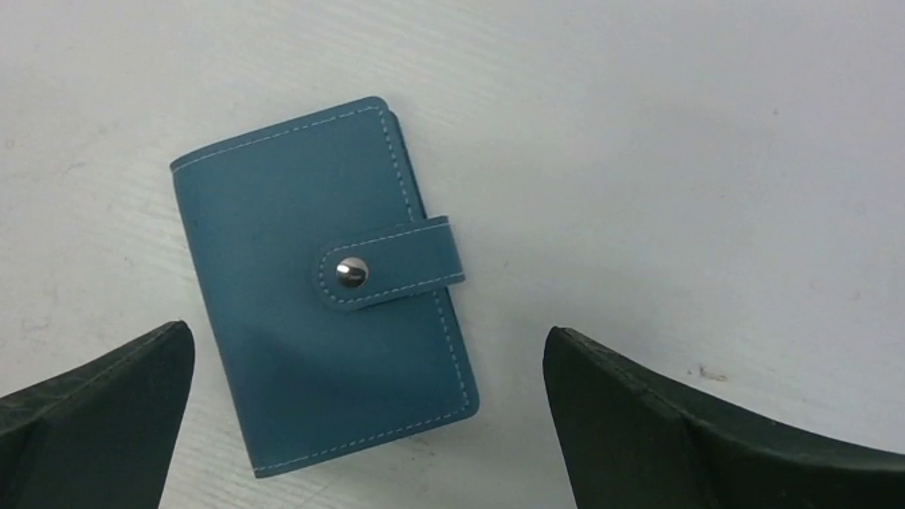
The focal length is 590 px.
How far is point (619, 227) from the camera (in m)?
0.195
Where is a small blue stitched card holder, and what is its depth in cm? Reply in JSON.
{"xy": [325, 259], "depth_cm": 17.3}
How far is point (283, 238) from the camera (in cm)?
17.7
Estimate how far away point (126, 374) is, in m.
0.109
